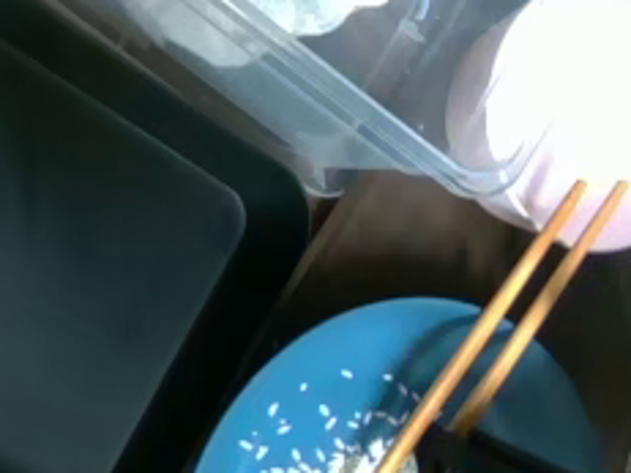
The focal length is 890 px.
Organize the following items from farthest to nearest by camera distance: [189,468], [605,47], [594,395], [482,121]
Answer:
[594,395], [605,47], [482,121], [189,468]

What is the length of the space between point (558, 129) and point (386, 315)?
12.6 cm

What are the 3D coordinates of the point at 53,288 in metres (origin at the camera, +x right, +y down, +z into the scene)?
(-0.108, 0.021, 0.355)

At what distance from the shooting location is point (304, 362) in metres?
0.401

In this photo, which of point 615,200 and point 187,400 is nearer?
point 187,400

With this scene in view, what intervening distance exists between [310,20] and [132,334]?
0.153 metres

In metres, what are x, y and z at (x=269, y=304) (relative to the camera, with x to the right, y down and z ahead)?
(-0.020, 0.028, 0.371)

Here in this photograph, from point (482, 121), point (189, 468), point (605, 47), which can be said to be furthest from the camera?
point (605, 47)

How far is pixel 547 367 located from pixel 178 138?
0.622ft

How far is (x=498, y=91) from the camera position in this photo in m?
0.397

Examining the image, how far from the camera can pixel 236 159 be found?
38.1cm

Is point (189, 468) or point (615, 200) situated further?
point (615, 200)

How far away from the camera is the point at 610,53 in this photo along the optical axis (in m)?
0.447

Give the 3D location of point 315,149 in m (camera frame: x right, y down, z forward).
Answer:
(-0.002, -0.036, 0.381)

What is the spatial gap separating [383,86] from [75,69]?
14.5cm

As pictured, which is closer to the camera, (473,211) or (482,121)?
(482,121)

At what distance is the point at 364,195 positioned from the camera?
0.425m

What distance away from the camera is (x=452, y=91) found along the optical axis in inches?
16.13

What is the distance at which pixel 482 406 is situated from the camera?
1.307ft

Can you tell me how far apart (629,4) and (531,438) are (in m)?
0.200

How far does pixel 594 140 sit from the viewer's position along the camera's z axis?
0.447 m

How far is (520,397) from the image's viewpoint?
43.5 cm

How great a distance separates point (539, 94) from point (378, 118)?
0.118 meters
